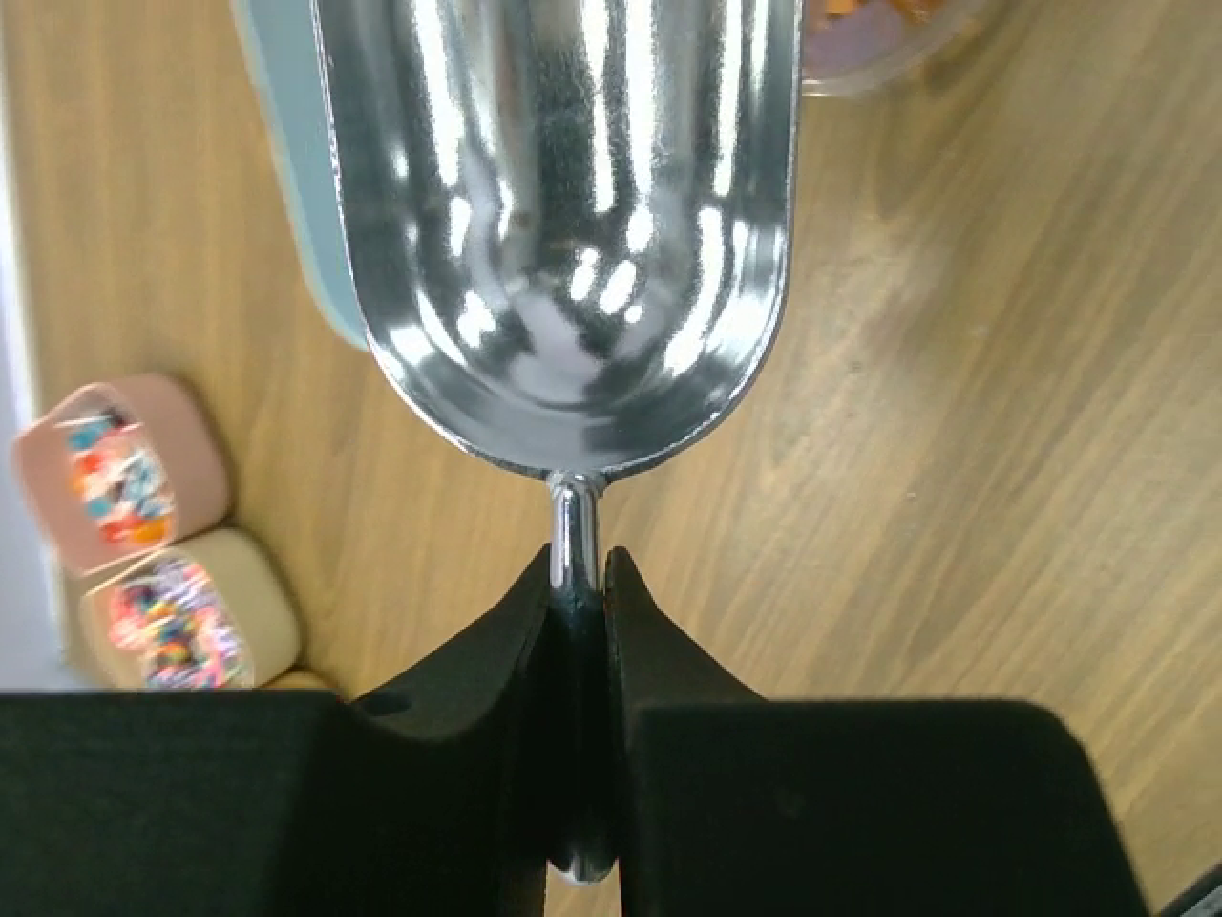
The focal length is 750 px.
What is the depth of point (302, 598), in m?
0.46
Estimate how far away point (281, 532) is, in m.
0.45
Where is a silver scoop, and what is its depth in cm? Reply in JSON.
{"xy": [566, 170], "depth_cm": 10.0}
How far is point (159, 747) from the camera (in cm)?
3.3
